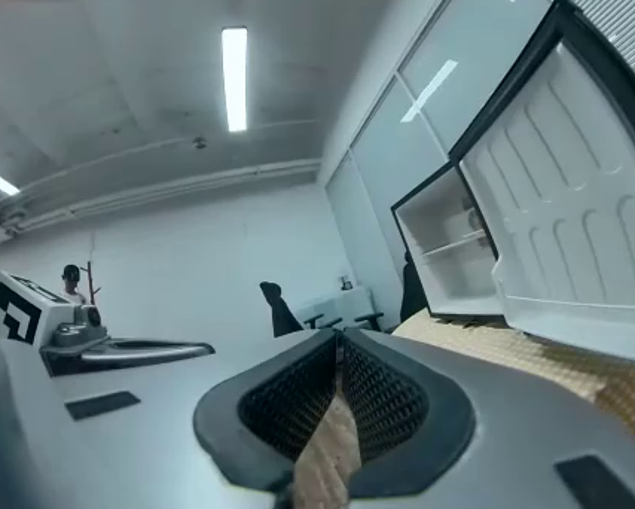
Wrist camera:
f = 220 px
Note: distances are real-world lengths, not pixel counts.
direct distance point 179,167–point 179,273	1.59 m
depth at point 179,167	3.04 m
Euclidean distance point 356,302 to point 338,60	3.02 m
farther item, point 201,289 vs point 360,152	Point 201,289
